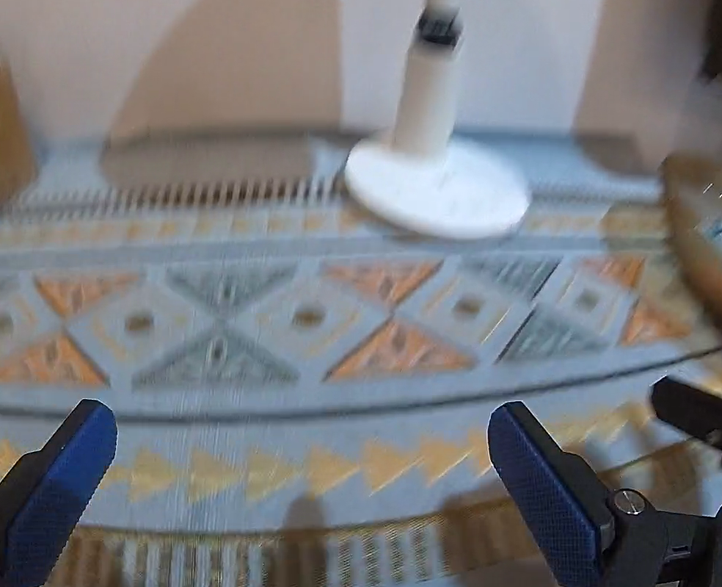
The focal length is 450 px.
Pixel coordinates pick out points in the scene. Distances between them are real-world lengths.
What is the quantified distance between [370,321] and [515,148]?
28.7cm

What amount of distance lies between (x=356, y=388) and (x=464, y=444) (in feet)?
0.20

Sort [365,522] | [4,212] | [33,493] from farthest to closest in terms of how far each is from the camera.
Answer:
[4,212], [365,522], [33,493]

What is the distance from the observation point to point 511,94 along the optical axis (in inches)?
16.32

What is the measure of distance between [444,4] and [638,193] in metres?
0.30

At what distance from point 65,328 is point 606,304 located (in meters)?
0.35

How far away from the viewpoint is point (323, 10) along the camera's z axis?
33.3 centimetres

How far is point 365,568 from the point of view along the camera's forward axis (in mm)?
160

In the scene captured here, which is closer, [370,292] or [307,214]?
[370,292]

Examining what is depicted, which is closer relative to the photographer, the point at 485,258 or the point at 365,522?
the point at 365,522

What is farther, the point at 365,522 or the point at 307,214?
the point at 307,214

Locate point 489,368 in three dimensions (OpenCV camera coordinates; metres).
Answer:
(0.071, 0.041, 0.241)

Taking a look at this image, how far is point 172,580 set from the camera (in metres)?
0.14

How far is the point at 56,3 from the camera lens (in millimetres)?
267

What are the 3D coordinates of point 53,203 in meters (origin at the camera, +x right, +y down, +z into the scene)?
(-0.253, -0.074, 0.306)

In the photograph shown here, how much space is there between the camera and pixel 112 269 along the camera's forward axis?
0.26 meters

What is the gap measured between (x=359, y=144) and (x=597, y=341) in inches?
10.70

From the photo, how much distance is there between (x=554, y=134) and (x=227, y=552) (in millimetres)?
491

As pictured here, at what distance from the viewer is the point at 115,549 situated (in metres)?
0.15

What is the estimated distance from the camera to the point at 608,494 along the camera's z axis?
73mm

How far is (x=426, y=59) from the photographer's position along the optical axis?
0.31m

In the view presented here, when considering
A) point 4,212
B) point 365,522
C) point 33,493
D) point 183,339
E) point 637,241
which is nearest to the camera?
point 33,493

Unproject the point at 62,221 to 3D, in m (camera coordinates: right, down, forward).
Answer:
(-0.229, -0.055, 0.289)
